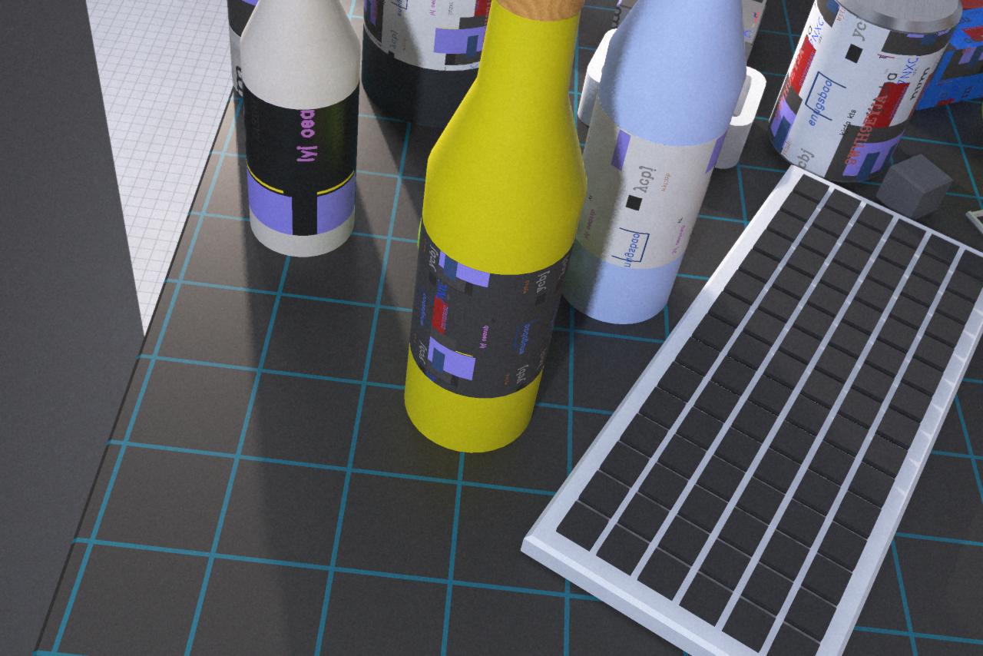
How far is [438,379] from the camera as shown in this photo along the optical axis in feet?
1.537

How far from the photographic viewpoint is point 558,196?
15.63 inches

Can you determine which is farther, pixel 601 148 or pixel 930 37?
pixel 930 37

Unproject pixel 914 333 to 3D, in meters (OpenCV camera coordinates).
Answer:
(0.210, 0.003, 0.558)

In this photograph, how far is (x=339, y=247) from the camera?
0.573 m

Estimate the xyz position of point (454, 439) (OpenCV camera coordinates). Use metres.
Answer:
(-0.016, 0.049, 0.494)

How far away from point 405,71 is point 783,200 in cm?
22.1

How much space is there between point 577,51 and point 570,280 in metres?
0.217

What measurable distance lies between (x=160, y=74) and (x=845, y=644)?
1.783 m

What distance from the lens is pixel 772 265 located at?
57.8 centimetres

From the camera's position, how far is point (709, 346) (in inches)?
21.24

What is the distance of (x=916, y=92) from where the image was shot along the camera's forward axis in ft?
2.006

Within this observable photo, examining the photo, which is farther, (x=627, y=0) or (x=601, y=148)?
(x=627, y=0)

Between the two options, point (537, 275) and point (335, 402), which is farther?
point (335, 402)

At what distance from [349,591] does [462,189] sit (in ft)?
0.558

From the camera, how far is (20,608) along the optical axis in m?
1.124

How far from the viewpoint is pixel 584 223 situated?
529mm
